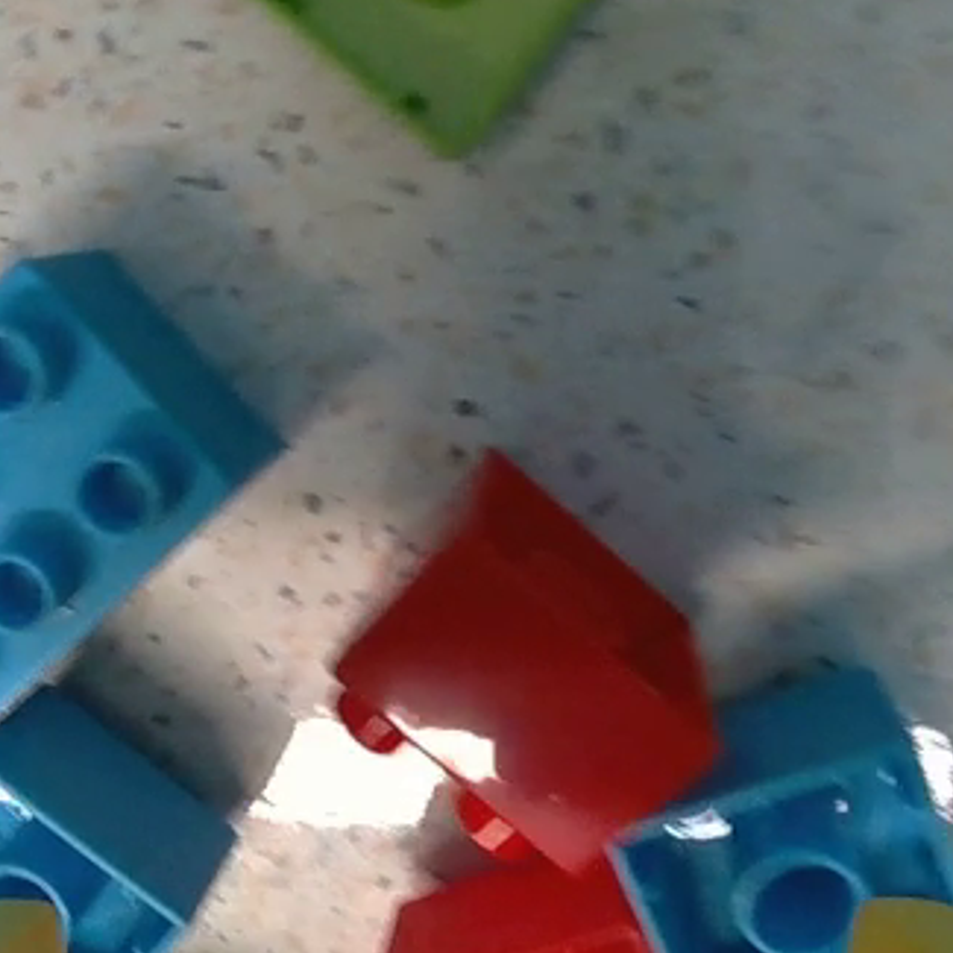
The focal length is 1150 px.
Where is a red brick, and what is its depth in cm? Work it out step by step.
Position in the image: (520, 667)
Endpoints: (409, 582), (690, 788)
Size in the image = √((690 - 409)² + (788 - 582)²) = 348 px
Actual size ≈ 3.2 cm
Distance = focal length · actual size / size in the image = 1150 · 3.2 / 348 = 10.6 cm
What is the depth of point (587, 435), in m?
0.13
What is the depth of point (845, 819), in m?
0.12
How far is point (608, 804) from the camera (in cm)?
10.6
